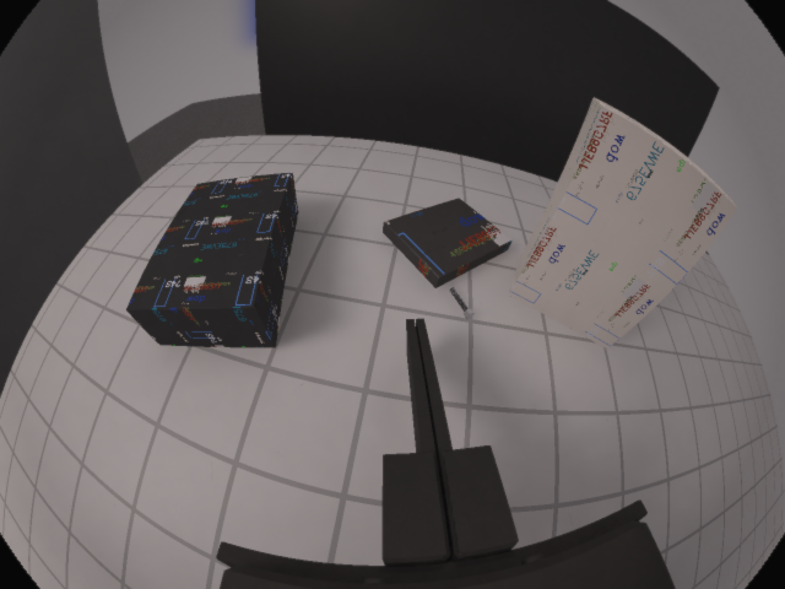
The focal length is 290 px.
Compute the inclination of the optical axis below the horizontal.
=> 52°
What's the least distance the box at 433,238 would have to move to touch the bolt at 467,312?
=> 0.7 centimetres
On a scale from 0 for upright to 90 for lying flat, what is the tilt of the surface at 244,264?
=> 90°
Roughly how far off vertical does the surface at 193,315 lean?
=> 0°
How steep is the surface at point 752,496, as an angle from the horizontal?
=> 0°
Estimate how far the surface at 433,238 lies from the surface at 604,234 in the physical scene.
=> 12.5 centimetres
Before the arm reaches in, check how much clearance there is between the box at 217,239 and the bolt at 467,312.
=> 11.6 centimetres
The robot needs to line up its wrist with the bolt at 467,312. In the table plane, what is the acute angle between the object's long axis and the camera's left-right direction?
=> 65°
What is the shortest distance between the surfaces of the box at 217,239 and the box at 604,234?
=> 16.3 centimetres
